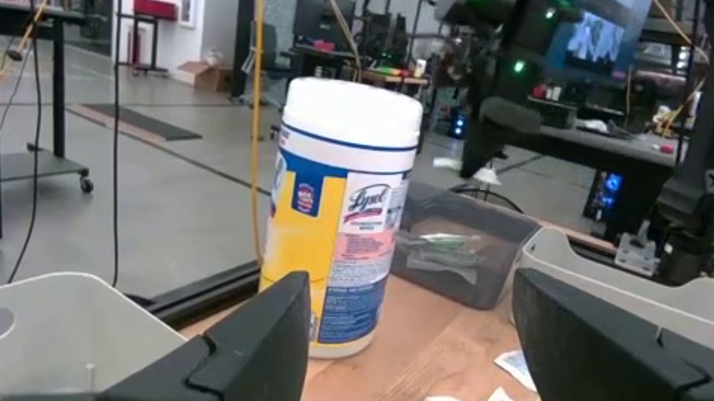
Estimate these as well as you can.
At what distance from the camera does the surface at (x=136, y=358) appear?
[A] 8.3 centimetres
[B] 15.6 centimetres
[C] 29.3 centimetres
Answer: [C] 29.3 centimetres
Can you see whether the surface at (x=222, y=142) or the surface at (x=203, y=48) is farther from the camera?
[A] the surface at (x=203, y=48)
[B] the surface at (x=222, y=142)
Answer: [A] the surface at (x=203, y=48)
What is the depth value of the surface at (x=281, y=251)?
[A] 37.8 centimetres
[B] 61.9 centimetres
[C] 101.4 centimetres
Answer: [A] 37.8 centimetres
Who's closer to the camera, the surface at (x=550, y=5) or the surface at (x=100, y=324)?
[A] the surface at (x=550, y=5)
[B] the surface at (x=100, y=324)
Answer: [B] the surface at (x=100, y=324)
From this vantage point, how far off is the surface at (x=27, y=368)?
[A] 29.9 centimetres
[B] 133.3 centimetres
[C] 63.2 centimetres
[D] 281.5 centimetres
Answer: [A] 29.9 centimetres
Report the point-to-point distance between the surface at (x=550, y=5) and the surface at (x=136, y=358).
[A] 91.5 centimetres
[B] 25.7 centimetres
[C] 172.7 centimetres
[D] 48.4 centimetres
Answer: [D] 48.4 centimetres
